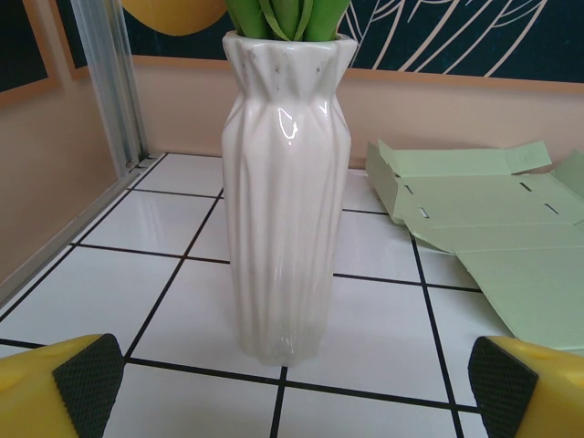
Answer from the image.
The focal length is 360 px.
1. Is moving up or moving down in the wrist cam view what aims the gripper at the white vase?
up
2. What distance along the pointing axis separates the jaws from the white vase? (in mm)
73
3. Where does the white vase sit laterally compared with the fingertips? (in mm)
left 4
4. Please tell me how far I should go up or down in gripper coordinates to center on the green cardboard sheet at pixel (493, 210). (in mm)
down 89
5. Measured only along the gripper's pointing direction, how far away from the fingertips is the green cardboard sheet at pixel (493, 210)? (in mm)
283
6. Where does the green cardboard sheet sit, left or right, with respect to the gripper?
right
